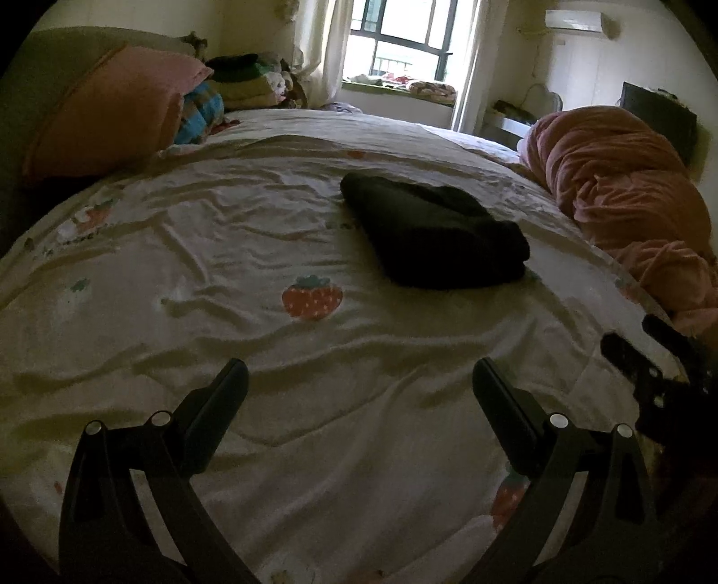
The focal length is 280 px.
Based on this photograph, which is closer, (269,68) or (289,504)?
(289,504)

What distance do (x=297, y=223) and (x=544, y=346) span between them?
0.33 m

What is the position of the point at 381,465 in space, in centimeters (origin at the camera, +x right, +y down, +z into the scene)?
(1.3, 10.3, 13.6)

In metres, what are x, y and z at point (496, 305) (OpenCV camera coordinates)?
(0.149, 0.020, 0.271)

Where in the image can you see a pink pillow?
(117, 107)

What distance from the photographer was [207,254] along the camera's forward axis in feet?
0.92

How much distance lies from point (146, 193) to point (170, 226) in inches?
6.39

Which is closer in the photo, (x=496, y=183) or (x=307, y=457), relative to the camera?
(x=307, y=457)

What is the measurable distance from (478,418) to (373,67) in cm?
361.4

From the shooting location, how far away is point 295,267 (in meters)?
0.28

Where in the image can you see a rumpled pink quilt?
(628, 202)

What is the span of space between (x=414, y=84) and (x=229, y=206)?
2.80m

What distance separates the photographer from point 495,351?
0.21 m

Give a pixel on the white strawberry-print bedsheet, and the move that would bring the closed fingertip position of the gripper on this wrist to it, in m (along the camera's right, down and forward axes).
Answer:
[224, 279], offset (-0.133, -0.043, 0.122)

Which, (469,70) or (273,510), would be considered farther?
(469,70)

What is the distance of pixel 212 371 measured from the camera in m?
0.17

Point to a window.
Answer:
[404, 40]

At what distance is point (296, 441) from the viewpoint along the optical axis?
141 mm

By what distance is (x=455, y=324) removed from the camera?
0.24 m

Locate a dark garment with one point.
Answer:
[435,231]

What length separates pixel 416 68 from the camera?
2.61 metres

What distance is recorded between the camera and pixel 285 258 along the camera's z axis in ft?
0.96
